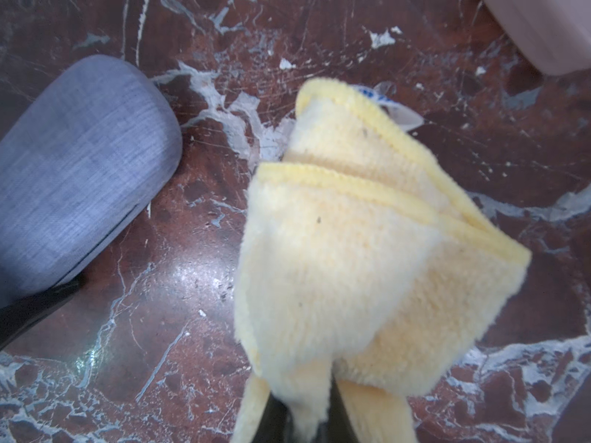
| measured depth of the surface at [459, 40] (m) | 0.12 |
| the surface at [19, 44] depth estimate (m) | 0.14 |
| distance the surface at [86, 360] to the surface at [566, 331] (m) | 0.31 |
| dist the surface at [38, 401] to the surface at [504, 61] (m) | 0.36 |
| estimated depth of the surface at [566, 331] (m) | 0.14 |
